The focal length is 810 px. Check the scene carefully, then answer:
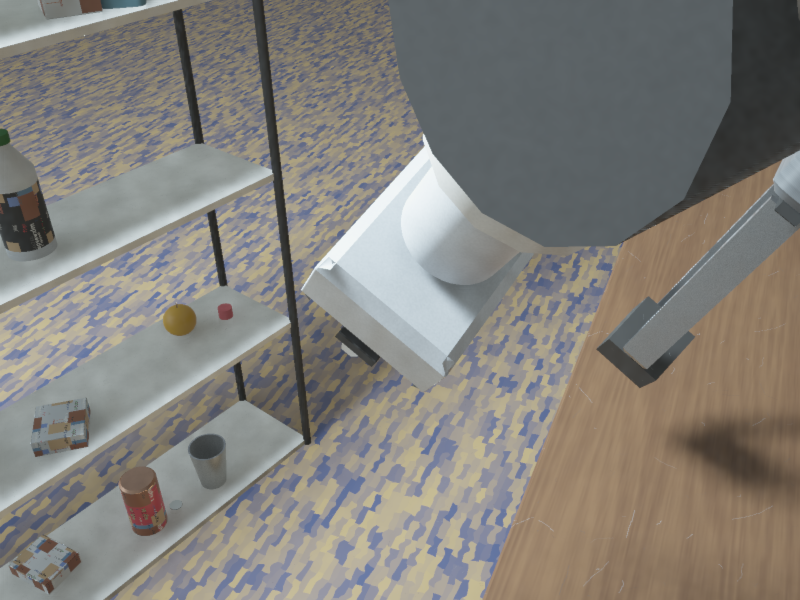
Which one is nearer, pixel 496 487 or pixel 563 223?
pixel 563 223

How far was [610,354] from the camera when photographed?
0.490 m

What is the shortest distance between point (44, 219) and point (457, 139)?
1068mm

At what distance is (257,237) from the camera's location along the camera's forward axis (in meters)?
2.422

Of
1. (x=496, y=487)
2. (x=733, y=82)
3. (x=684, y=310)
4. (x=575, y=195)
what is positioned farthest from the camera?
(x=496, y=487)

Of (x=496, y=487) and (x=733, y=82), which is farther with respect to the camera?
(x=496, y=487)

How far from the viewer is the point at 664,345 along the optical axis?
17.67 inches

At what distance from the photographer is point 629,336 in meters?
0.470

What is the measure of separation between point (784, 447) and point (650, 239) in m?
0.268

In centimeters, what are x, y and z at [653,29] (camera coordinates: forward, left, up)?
(13.6, -4.3, 4.5)

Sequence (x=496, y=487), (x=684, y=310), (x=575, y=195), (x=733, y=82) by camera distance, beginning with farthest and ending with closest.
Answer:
1. (x=496, y=487)
2. (x=684, y=310)
3. (x=575, y=195)
4. (x=733, y=82)

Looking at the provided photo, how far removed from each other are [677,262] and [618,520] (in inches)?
12.10

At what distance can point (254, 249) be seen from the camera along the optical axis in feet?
7.758

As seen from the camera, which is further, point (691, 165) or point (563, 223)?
point (563, 223)

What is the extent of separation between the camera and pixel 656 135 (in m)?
0.143

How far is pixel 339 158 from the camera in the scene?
2.870 m

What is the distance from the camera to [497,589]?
0.443m

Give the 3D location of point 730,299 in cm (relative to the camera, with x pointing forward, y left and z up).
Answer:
(66.5, -27.2, 0.0)

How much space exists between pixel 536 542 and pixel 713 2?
391mm

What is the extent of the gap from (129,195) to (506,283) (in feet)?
3.645

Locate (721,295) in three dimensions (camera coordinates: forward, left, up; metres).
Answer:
(0.425, -0.169, 0.002)

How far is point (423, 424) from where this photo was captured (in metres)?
1.750

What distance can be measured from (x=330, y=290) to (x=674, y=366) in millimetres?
392
